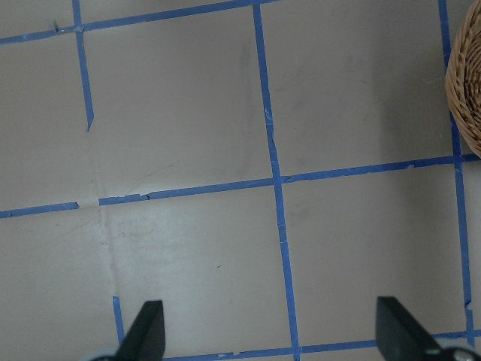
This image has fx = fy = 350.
How much up or down, in gripper terms, separates the jaws' aim from the wicker basket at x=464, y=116?

10.3 centimeters up relative to the gripper axis.

Given the gripper's current pointing direction, how far ahead of the fingertips is the wicker basket?

24.0 centimeters in the pointing direction.

My fingers vs the wicker basket: how far apart, left to right?

23.4 centimeters right or so.

